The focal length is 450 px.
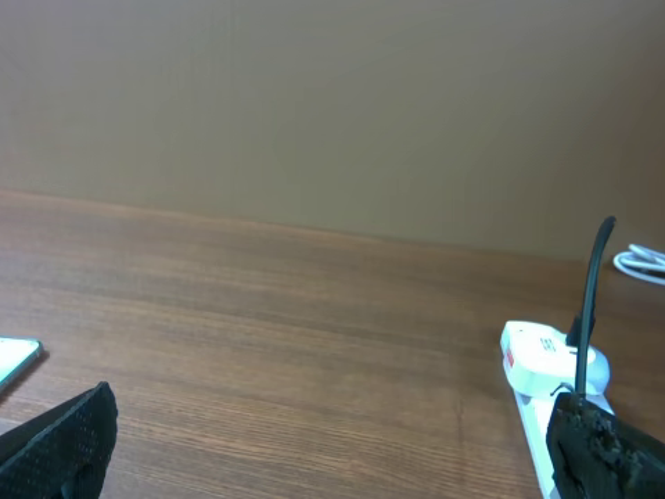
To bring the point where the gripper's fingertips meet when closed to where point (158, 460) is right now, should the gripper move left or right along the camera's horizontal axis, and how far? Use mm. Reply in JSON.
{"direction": "left", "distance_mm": 112}

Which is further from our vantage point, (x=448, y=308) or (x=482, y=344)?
(x=448, y=308)

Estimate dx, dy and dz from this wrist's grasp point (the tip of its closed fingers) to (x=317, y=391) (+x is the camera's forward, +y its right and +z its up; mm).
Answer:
(260, -11, -78)

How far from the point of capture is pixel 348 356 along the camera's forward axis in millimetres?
397

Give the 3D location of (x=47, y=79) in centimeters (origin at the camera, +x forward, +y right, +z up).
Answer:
(59.9, -38.3, 22.9)

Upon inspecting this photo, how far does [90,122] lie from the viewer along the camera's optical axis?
0.62 meters

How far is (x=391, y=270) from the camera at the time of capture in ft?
1.79

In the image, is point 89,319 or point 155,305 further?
point 155,305

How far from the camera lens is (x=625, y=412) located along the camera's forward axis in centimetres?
35.9

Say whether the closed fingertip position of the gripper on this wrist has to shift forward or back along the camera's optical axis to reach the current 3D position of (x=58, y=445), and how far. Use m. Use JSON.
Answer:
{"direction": "back", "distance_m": 0.019}

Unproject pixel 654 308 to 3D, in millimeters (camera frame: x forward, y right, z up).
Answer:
(513, 372, -68)

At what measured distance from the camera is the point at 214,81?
572 mm

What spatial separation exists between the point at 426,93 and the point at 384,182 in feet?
0.41

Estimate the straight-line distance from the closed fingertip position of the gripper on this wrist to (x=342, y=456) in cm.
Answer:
23.2

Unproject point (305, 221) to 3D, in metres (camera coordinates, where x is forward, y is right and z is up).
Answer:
(0.642, -0.038, 0.041)

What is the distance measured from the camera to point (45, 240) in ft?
1.79

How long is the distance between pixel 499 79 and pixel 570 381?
0.36m

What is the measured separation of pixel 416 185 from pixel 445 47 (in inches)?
6.68

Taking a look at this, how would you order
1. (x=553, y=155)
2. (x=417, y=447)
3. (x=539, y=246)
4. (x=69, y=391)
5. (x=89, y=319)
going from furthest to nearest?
1. (x=539, y=246)
2. (x=553, y=155)
3. (x=89, y=319)
4. (x=69, y=391)
5. (x=417, y=447)

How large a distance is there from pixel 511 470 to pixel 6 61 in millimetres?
747

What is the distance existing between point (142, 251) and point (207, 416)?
0.928ft

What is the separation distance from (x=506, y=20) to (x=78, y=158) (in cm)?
59.5

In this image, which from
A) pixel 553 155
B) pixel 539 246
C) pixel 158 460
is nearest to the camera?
pixel 158 460

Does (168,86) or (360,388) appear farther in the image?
(168,86)

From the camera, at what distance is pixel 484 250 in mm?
618

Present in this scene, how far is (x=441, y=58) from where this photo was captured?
52.7 centimetres

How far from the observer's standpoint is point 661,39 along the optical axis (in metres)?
0.49
